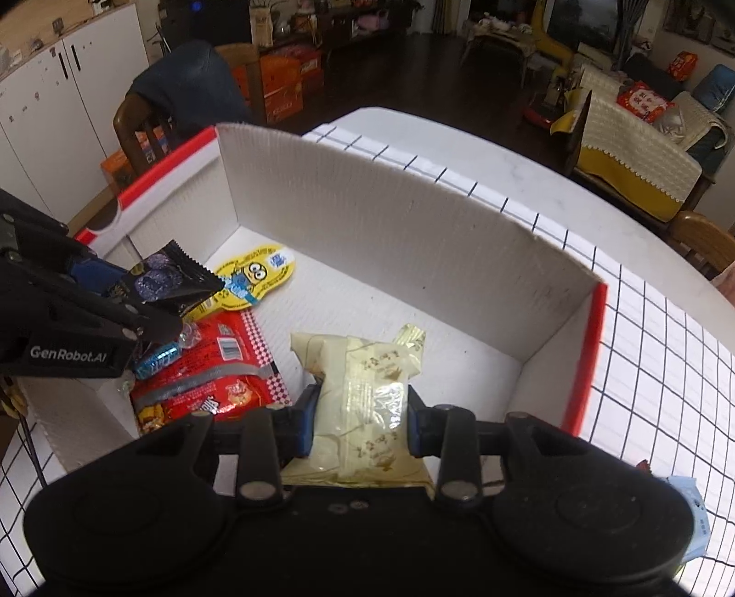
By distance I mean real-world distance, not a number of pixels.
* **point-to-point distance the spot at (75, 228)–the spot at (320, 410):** 189 centimetres
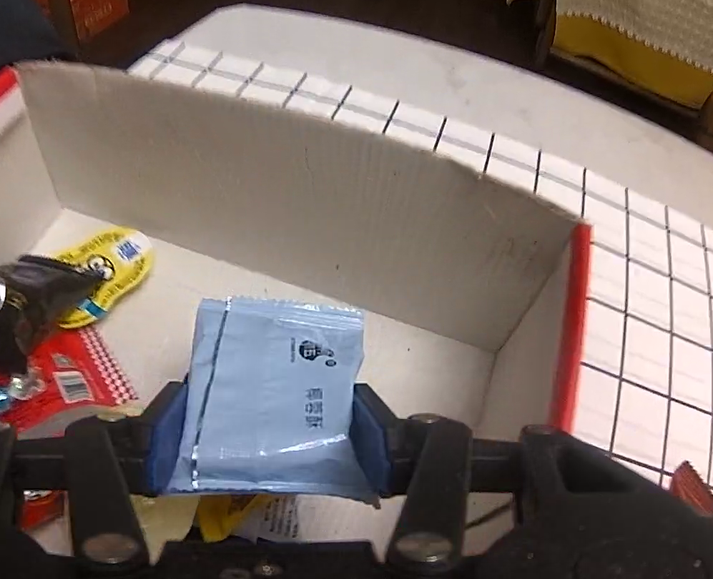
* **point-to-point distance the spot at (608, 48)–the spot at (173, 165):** 179 centimetres
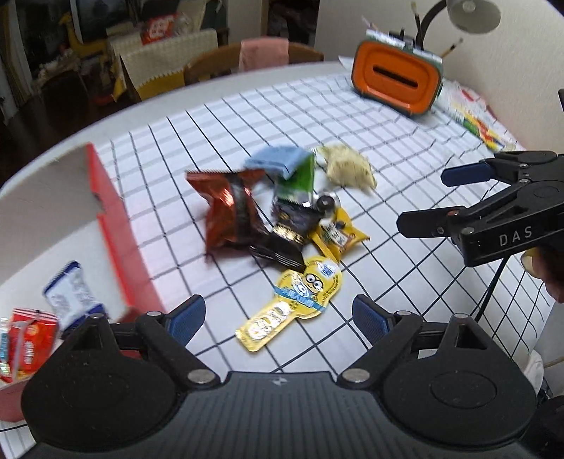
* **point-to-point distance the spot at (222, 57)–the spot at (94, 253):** 64 centimetres
